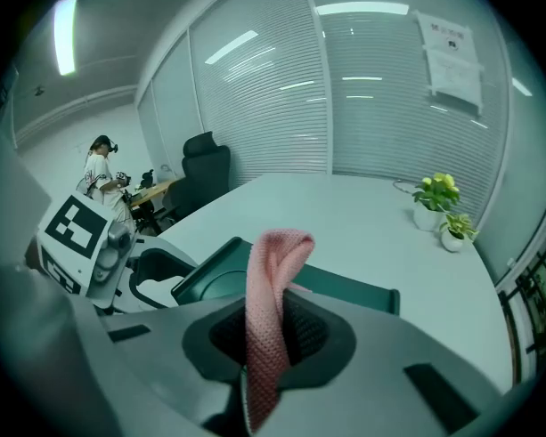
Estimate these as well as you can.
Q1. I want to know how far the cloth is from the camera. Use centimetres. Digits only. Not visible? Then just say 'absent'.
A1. 9.1

